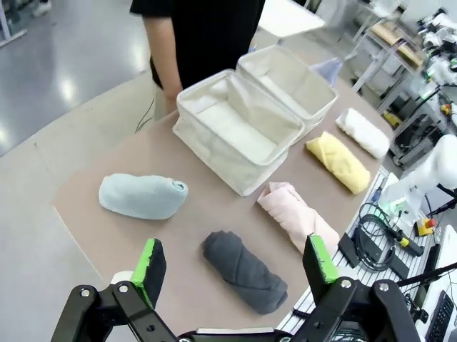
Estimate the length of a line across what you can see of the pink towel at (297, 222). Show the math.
Actual span ≈ 8.2 cm
Endpoints: (287, 232), (312, 208)
Apparent span = √((312 − 287)² + (232 − 208)²) = 35 px
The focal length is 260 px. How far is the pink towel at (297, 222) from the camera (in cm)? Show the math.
Depth = focal length × actual span ÷ apparent span = 260 × 8.2 ÷ 35 = 60.9 cm
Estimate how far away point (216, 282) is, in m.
0.53
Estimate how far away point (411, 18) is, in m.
2.77
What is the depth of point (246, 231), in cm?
60.9
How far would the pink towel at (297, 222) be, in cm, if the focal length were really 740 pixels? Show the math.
Depth = focal length × actual span ÷ apparent span = 740 × 8.2 ÷ 35 = 173.4 cm
